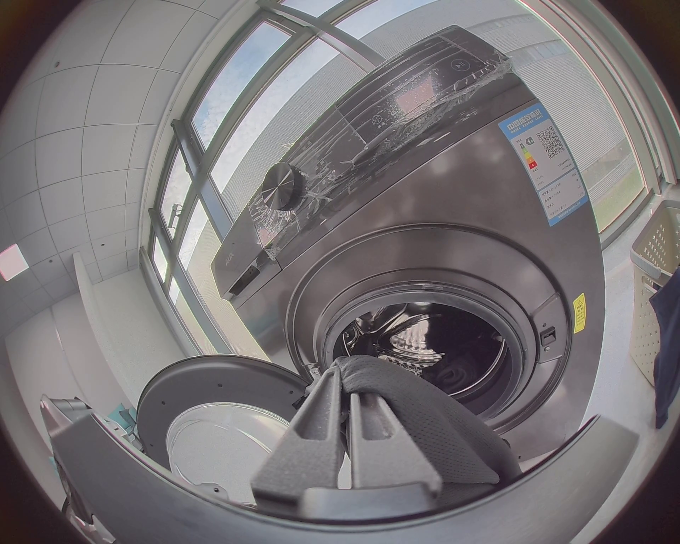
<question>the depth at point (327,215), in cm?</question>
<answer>about 20.2 centimetres</answer>
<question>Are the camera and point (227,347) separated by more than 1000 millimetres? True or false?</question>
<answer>true</answer>
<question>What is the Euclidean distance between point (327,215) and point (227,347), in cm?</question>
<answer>about 268.9 centimetres</answer>
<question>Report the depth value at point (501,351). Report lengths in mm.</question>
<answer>about 238 millimetres</answer>
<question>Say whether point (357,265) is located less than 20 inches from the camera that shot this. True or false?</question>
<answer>true</answer>
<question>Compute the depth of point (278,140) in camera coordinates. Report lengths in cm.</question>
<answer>about 100.7 centimetres</answer>
